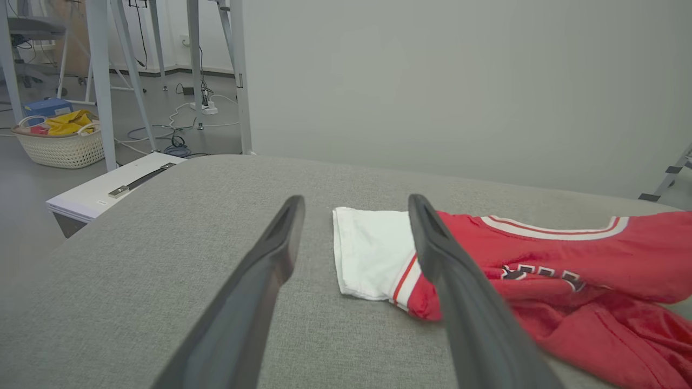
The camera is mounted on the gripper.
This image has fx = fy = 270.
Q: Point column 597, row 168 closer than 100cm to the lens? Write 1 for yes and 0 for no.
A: 1
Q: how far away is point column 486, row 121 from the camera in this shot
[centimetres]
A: Approximately 66.6cm.
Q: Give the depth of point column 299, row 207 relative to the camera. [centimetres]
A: Estimated at 9.9cm.
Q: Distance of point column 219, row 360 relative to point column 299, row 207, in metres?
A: The distance is about 0.055m.
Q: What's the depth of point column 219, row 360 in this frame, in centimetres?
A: The camera is 5.1cm from point column 219, row 360.
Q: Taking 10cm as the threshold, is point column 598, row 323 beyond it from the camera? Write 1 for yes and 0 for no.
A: 1
